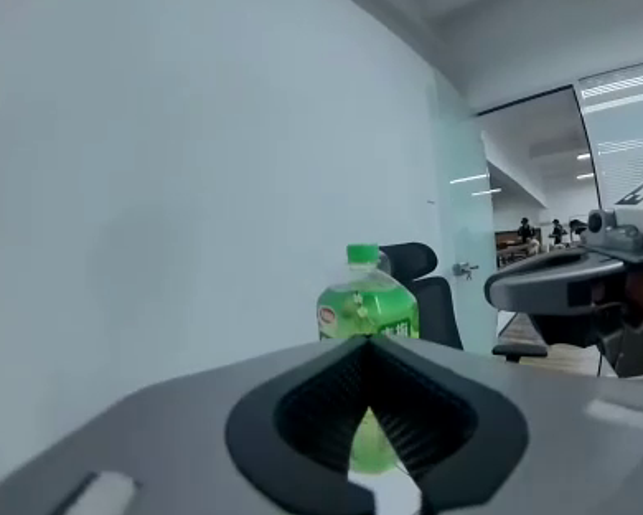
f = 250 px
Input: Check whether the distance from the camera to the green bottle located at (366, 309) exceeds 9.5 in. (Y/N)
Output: N
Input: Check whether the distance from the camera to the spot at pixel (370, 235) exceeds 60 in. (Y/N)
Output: N
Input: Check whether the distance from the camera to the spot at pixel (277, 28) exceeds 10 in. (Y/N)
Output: Y
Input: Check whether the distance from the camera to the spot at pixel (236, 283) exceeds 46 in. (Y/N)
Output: N
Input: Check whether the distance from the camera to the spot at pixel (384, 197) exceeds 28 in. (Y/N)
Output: Y
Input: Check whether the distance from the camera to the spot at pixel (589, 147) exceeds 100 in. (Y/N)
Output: N
